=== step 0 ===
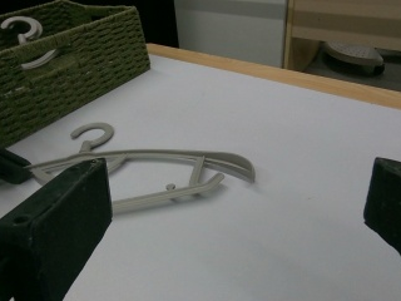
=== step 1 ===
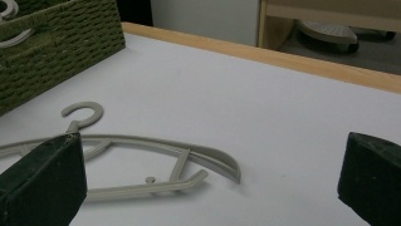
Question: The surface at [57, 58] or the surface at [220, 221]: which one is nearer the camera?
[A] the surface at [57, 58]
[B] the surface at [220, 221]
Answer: [B]

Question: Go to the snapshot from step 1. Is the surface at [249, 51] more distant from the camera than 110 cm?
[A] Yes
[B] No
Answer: [B]

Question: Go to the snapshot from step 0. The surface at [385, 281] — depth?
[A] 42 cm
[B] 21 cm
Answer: [B]

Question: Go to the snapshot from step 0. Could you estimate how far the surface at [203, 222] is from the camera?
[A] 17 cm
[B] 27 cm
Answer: [B]

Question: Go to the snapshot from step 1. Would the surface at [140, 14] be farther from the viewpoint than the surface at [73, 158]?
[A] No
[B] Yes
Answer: [B]

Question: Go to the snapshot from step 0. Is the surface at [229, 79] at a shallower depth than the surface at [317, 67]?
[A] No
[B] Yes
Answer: [B]

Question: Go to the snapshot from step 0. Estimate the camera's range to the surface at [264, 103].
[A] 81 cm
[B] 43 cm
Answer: [B]

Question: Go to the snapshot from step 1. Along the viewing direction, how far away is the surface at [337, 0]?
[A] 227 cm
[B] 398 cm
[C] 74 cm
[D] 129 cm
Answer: [D]

